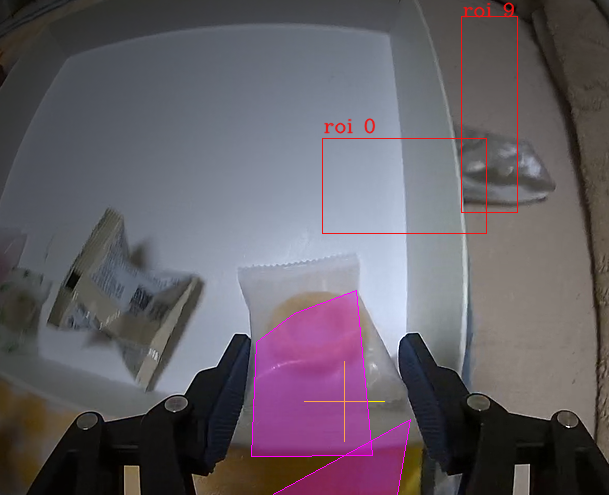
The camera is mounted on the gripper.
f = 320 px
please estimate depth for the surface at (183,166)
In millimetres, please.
About 165 mm.
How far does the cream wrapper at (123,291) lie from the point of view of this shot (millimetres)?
About 119 mm.
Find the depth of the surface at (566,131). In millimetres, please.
About 211 mm.
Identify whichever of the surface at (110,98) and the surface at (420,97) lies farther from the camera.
The surface at (110,98).
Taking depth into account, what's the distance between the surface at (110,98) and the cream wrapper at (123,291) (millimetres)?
About 155 mm.
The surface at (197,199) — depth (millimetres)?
About 159 mm.
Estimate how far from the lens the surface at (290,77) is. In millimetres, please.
About 183 mm.
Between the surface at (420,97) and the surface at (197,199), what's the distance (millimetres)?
About 128 mm.
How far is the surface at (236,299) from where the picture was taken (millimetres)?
About 147 mm.
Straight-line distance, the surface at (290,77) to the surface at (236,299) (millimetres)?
About 139 mm.
